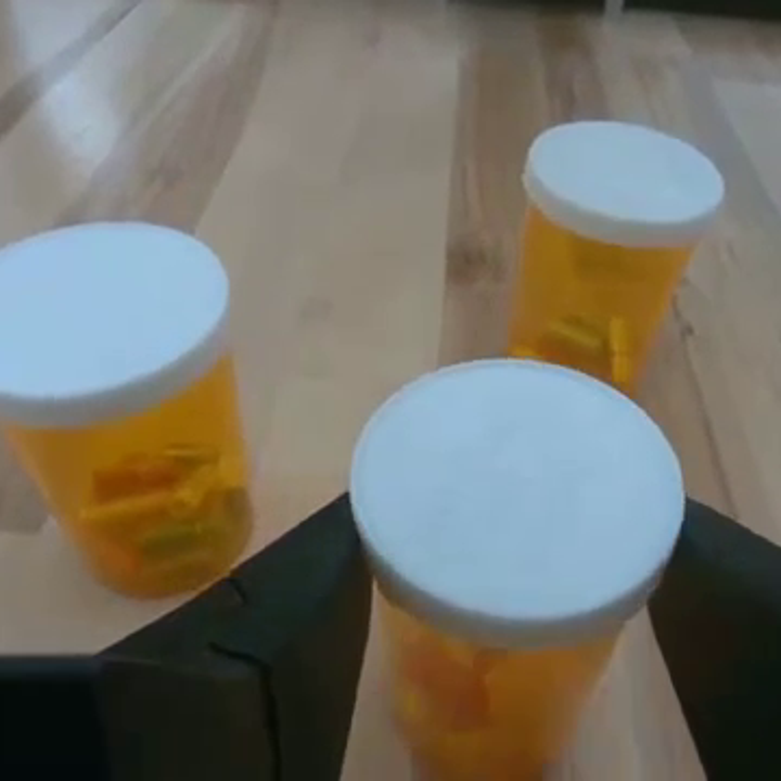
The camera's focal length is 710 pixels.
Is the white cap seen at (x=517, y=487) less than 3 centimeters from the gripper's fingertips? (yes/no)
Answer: yes
